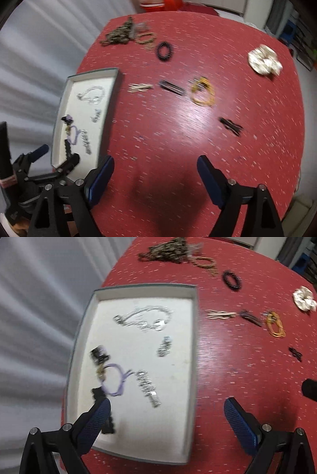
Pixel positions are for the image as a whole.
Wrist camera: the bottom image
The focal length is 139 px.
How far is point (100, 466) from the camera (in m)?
0.179
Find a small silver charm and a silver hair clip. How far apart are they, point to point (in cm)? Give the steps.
Small silver charm: at (164, 347), depth ≈ 22.4 cm
Silver hair clip: at (147, 387), depth ≈ 21.0 cm
Offset across the image ≈ 6.8 cm
Depth offset = 22.4 − 21.0 = 1.4 cm
Distance = √(offset across the image² + depth offset²) = √(6.8² + 1.4²) = 6.9 cm
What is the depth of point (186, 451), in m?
0.163
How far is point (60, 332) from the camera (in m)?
0.392
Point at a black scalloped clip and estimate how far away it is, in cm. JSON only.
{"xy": [97, 392], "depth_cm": 20.6}
